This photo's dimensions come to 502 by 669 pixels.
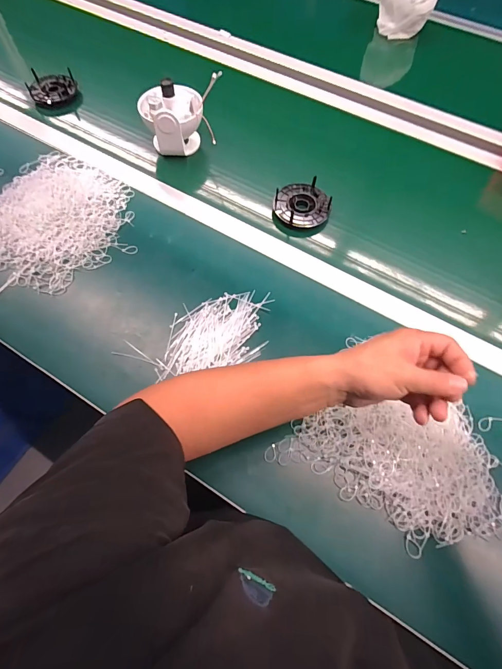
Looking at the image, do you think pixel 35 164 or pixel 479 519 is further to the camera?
pixel 35 164

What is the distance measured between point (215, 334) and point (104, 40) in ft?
3.06

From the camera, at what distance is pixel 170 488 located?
266 mm

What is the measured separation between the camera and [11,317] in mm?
508

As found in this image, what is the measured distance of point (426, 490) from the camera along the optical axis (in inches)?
15.74

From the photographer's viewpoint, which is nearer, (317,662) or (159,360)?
(317,662)

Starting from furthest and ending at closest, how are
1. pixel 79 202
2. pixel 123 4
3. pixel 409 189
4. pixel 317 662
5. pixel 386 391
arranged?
pixel 123 4 → pixel 409 189 → pixel 79 202 → pixel 386 391 → pixel 317 662

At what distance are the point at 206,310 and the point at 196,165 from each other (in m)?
0.36

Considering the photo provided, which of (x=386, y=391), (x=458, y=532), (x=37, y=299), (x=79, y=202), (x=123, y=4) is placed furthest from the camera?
(x=123, y=4)

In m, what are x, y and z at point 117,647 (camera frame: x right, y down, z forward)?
(-0.057, 0.133, 0.144)

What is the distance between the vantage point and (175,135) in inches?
24.13

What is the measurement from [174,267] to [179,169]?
0.856 ft

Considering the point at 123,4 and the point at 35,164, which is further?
the point at 123,4

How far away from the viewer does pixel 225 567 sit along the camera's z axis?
23.5 centimetres

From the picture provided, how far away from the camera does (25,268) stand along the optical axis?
541mm

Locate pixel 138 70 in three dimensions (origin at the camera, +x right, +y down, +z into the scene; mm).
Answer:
(-274, -641, 822)

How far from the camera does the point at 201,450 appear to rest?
0.36m

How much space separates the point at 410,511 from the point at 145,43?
114.6cm

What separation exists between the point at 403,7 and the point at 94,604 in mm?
1178

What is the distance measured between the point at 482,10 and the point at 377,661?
4.667 ft

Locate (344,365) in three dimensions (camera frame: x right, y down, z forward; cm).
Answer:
(9.0, 2.9, 32.7)

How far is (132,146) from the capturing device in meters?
0.75

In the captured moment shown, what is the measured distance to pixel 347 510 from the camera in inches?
16.07
